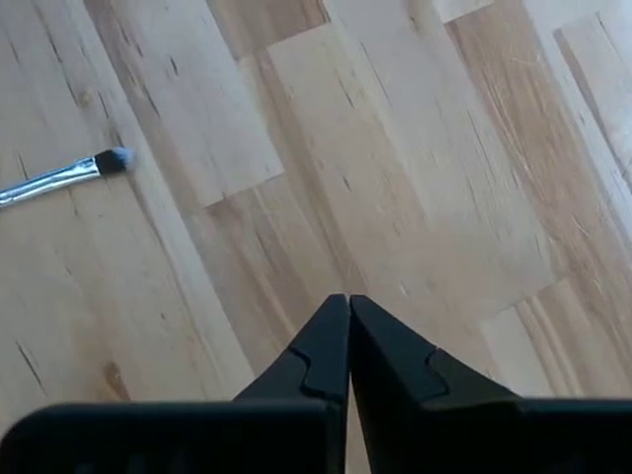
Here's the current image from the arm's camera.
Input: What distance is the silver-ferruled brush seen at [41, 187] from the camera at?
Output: ~15.6 cm
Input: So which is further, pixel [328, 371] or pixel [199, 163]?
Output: Pixel [199, 163]
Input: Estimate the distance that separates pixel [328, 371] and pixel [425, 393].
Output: ~1.5 cm
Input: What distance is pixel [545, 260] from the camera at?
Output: ~17.7 cm
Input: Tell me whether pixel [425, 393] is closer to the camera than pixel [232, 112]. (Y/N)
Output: Y
